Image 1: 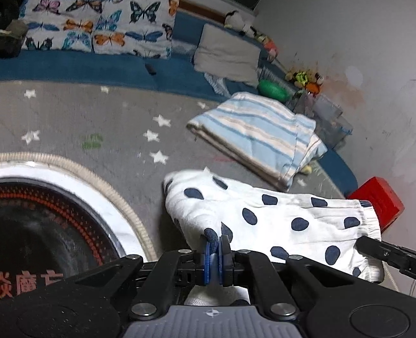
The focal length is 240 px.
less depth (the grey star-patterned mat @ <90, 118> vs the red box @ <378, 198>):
the grey star-patterned mat
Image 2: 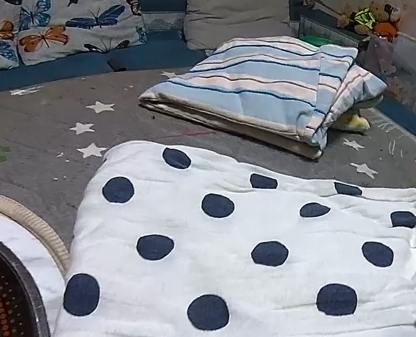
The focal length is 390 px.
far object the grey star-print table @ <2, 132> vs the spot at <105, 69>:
the spot at <105, 69>
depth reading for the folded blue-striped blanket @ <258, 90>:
39.2 cm
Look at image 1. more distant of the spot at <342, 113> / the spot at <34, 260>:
the spot at <342, 113>
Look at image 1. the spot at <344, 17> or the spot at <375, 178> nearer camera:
the spot at <375, 178>
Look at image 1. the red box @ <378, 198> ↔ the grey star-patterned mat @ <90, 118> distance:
142.8 cm
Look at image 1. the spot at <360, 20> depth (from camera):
139.1 cm
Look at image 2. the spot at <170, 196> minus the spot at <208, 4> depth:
-160.8 cm
